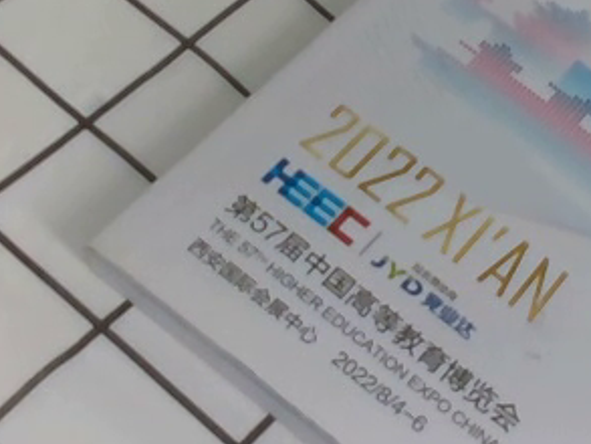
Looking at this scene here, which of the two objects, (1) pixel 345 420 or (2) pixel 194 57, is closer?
(1) pixel 345 420

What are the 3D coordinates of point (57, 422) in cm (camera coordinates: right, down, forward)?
(-5.8, 5.0, 31.4)

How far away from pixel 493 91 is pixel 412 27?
3.2 cm

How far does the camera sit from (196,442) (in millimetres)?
314

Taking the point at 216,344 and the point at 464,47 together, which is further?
the point at 464,47

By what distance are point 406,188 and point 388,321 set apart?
41mm

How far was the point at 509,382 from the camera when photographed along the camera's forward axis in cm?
31.3

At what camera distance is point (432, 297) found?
12.70 inches

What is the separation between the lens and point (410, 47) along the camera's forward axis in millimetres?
363

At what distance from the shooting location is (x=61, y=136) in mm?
353

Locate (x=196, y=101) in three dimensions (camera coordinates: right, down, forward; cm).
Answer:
(-2.9, -3.5, 36.3)

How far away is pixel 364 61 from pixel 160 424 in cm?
12.0

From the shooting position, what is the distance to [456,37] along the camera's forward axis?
366 mm

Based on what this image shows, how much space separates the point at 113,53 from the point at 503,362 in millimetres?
147

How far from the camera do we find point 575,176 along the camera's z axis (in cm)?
34.6

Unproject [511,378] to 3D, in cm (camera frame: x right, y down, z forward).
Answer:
(5.6, 4.1, 31.4)

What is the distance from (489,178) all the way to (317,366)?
76 millimetres

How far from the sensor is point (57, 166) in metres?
0.348

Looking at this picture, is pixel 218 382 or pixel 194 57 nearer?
pixel 218 382

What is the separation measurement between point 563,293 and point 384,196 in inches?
2.20

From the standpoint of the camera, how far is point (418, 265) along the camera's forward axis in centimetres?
32.7
